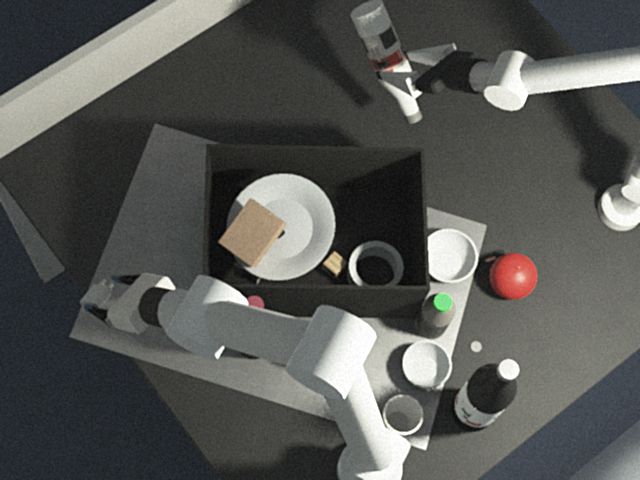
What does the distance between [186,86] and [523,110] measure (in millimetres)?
656

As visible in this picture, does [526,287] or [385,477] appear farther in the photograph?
[526,287]

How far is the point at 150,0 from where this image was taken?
3.060m

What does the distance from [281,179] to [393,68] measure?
278 millimetres

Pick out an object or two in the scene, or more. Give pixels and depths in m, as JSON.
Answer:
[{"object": "plate", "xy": [299, 229], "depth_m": 2.001}, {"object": "cup", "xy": [402, 415], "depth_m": 2.013}]

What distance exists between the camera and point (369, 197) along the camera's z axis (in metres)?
2.154

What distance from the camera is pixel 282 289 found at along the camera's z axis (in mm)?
1914

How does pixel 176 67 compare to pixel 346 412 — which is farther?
pixel 176 67

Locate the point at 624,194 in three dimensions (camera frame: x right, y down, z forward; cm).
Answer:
(54.1, -8.1, 204.5)

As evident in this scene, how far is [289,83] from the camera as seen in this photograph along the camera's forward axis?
2231 mm

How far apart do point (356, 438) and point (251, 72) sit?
85.7cm

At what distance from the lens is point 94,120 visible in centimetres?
217.8

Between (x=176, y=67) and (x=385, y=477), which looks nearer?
(x=385, y=477)

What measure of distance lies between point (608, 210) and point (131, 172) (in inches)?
35.09

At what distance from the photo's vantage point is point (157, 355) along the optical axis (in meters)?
2.027

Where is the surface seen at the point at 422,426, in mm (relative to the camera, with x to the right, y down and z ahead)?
(179, 326, 2012)

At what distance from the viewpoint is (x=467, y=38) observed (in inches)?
90.16

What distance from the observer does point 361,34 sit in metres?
2.005
